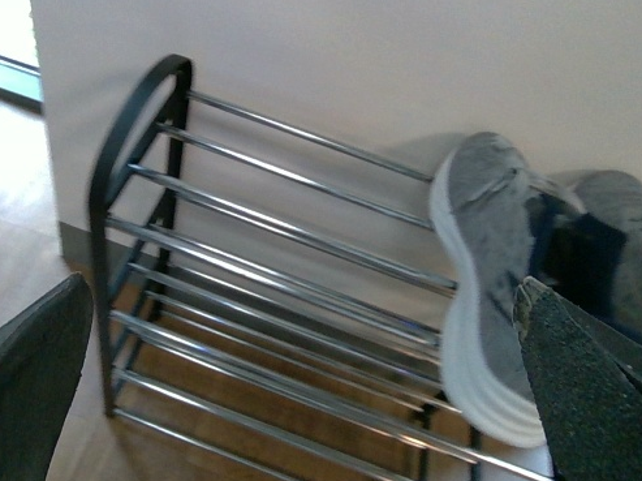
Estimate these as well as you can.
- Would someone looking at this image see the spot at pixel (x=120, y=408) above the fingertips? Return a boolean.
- false
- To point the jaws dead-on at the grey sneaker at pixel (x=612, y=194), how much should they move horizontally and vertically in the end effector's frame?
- 287 mm to the right, 151 mm down
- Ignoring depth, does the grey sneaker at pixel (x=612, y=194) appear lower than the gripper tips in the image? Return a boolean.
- false
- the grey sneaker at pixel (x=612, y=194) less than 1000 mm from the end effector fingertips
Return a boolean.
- true
